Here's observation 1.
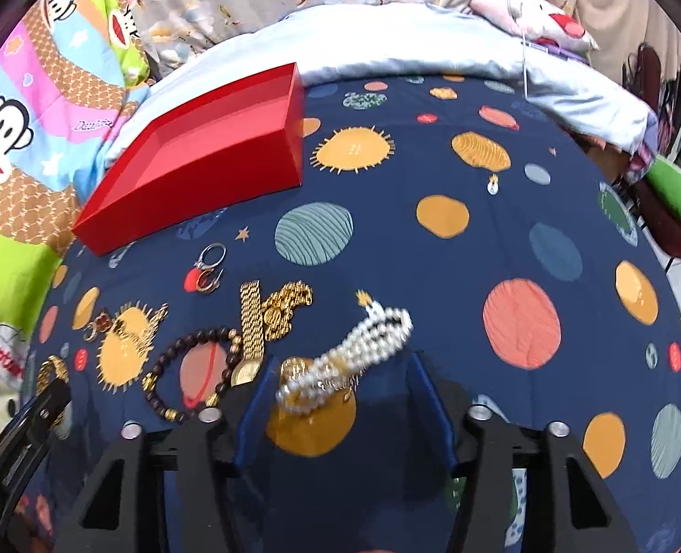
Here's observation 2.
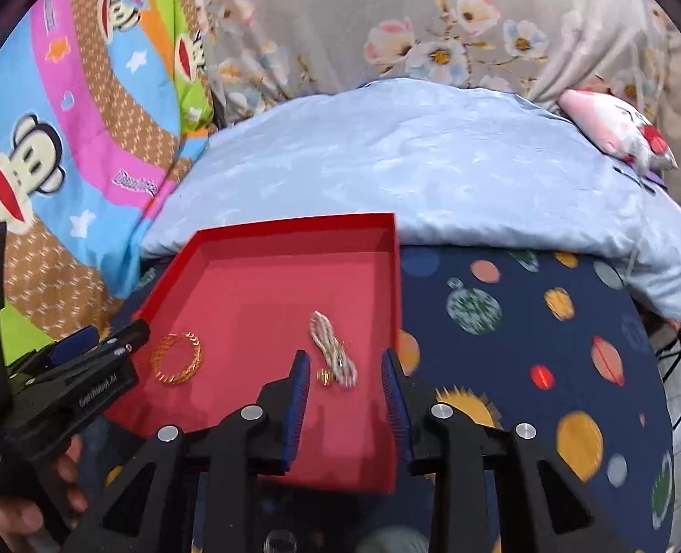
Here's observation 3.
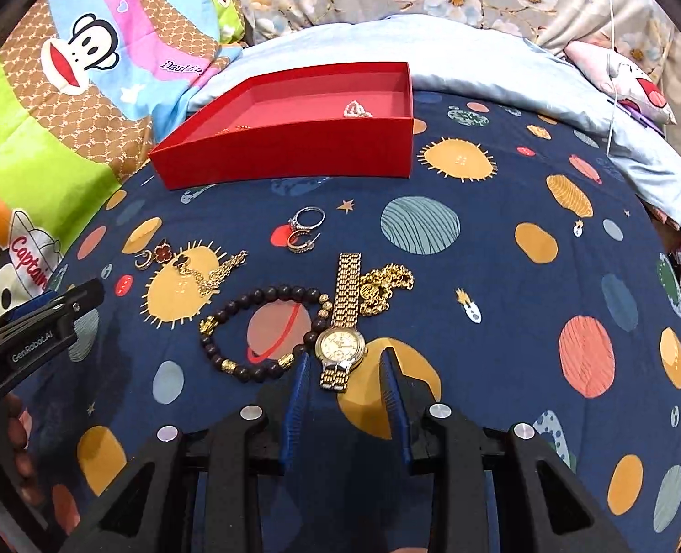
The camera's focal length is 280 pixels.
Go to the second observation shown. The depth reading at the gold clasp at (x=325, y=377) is 8.0 inches.
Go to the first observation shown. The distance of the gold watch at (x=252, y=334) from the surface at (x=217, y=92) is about 14.1 inches.
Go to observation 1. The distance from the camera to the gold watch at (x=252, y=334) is 5.6 inches.
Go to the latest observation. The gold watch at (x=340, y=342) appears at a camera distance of 5.0 inches.
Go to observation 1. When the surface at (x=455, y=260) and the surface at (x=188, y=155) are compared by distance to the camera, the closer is the surface at (x=455, y=260).
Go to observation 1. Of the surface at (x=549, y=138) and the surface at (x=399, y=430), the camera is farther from the surface at (x=549, y=138).
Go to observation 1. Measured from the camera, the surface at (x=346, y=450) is 4.1 inches away.
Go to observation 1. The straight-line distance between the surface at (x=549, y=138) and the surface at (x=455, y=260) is 8.5 inches.
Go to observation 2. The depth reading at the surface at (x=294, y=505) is 5.4 inches.
